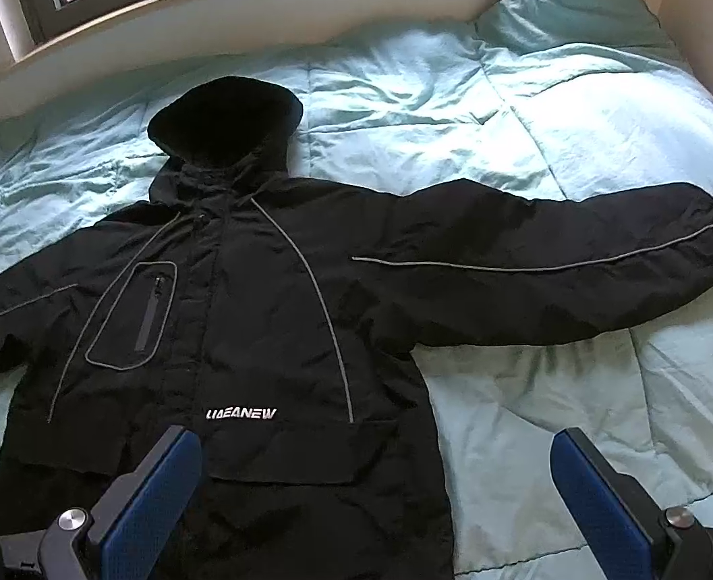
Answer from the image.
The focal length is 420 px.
| the spot at (177, 304) camera distance | 509 millimeters |
| the light blue pillow near (577, 2) camera distance | 590 millimeters |
| the duvet near (505, 468) camera distance | 366 millimeters |
